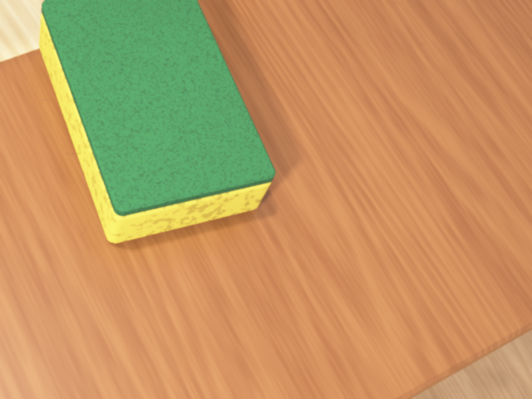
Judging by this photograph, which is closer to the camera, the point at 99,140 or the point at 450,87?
the point at 99,140

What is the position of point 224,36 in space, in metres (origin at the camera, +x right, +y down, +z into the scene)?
(-0.022, -0.084, 0.426)

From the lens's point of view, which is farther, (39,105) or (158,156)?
(39,105)

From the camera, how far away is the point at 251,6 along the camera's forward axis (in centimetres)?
44.1

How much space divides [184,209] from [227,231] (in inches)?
1.20

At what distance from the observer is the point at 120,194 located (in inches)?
12.92

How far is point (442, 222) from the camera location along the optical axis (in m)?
0.41

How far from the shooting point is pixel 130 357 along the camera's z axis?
0.33 metres

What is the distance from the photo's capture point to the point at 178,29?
378 millimetres

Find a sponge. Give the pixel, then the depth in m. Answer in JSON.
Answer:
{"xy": [152, 114], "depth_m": 0.351}

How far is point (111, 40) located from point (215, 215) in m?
0.09

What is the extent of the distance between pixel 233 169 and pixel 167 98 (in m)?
0.04

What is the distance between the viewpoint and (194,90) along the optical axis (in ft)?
1.19

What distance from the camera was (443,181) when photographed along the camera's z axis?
16.45 inches

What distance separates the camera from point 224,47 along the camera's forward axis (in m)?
0.42

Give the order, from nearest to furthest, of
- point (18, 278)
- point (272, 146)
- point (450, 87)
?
point (18, 278) < point (272, 146) < point (450, 87)

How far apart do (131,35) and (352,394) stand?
184mm

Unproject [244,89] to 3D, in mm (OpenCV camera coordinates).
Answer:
(-11, -55, 412)
